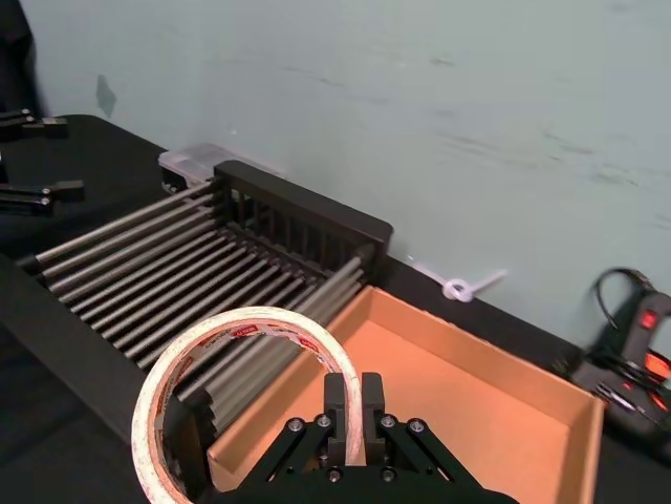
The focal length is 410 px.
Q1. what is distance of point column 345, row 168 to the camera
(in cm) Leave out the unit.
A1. 47.9

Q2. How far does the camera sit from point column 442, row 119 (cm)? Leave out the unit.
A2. 38.1

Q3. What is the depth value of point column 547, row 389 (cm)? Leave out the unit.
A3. 32.2

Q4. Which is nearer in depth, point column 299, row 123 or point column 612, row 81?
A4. point column 612, row 81

